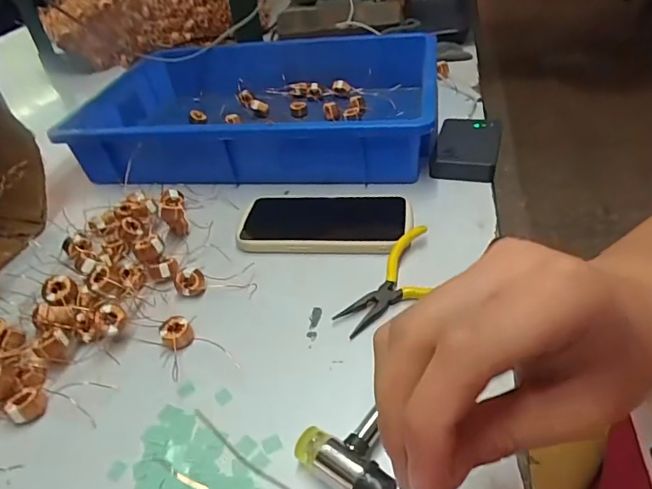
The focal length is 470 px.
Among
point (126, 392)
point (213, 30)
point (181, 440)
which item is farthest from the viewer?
point (213, 30)

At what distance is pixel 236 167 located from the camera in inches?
20.59

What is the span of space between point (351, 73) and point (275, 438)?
0.528 meters

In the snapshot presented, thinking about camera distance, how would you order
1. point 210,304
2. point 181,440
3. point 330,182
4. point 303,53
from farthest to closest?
1. point 303,53
2. point 330,182
3. point 210,304
4. point 181,440

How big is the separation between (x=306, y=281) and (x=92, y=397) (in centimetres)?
18.4

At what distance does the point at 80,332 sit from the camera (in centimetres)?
37.1

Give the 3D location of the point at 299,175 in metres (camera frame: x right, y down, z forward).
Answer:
(-0.030, -0.077, 0.527)

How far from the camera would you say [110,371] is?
0.353 metres

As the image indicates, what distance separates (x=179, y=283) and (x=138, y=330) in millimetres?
49

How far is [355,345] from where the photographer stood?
0.352 m

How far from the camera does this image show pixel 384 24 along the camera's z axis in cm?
77.8

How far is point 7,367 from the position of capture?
32.8cm

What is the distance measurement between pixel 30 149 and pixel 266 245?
242 mm

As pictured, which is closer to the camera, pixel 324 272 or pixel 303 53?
pixel 324 272

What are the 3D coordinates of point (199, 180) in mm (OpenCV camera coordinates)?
(-146, -74, 546)

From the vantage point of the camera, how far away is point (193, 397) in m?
0.335

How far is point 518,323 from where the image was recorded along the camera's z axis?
0.432ft

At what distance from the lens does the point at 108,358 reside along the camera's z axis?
1.195 feet

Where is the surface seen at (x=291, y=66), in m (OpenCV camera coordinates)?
(-0.051, -0.264, 0.700)

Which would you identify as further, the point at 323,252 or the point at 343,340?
the point at 323,252

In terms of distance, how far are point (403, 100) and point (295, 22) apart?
270 millimetres

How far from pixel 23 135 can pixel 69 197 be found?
0.145 meters

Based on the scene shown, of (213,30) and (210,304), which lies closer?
(210,304)
